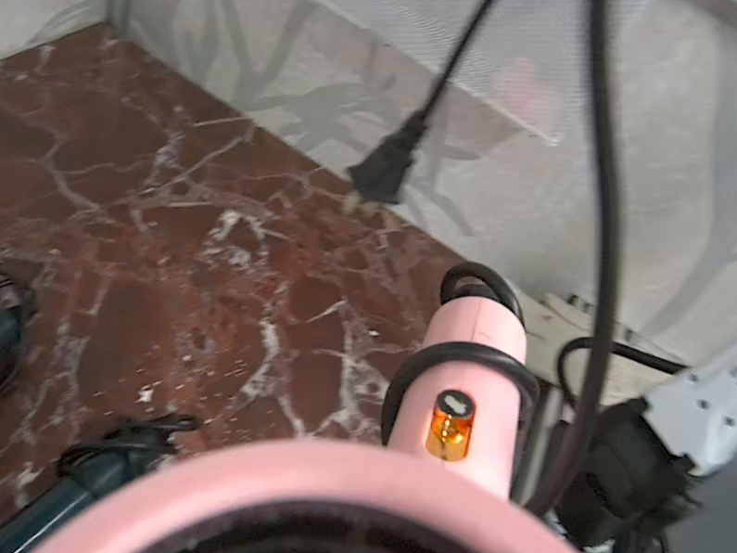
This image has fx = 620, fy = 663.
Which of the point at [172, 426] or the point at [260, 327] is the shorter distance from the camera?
The point at [172, 426].
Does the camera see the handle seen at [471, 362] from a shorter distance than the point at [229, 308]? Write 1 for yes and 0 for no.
1
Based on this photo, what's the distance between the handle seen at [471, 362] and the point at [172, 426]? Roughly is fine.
34cm.
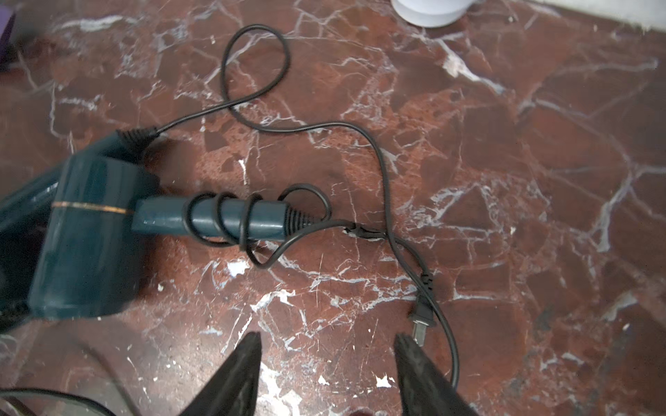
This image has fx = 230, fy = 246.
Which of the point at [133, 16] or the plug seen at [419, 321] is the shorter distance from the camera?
The plug seen at [419, 321].
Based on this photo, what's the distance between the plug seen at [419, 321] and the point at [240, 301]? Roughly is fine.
16cm.
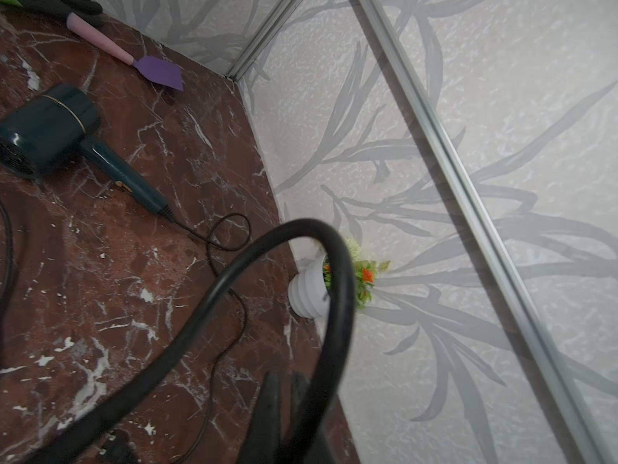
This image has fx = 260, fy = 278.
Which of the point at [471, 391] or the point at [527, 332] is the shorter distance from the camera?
The point at [527, 332].
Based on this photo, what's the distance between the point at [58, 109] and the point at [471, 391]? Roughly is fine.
76cm.
